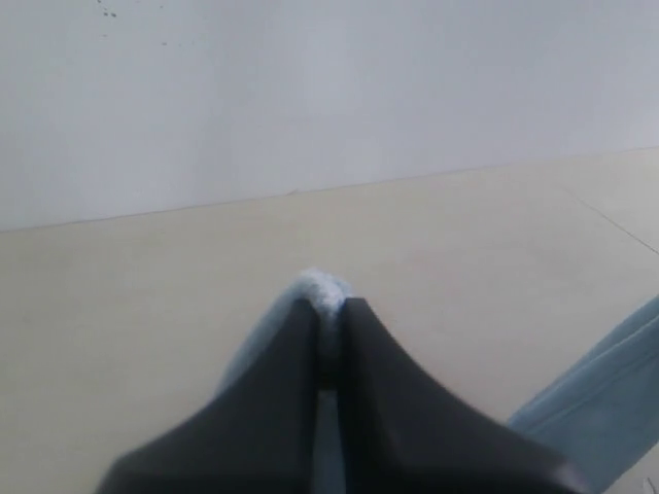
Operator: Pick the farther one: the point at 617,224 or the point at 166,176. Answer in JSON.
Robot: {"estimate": "point at 617,224"}
